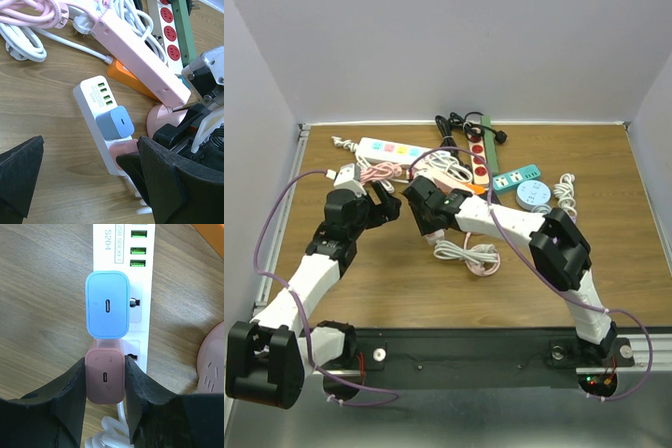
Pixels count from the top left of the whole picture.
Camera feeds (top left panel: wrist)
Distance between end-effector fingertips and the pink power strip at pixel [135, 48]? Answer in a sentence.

The distance from the fingertips to the pink power strip at pixel [135, 48] is 19.5 cm.

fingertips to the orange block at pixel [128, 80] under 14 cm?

No

